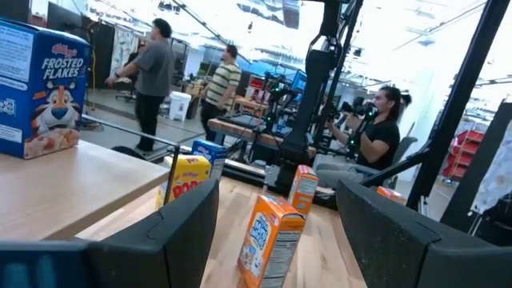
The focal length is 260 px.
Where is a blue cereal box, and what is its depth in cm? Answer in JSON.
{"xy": [43, 53], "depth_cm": 23.5}
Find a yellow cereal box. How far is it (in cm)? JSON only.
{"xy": [193, 165], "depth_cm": 44.5}
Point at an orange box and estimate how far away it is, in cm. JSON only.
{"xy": [276, 223], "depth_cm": 33.6}
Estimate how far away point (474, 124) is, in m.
4.030
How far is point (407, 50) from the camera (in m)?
4.306
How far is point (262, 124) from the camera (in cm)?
205.7
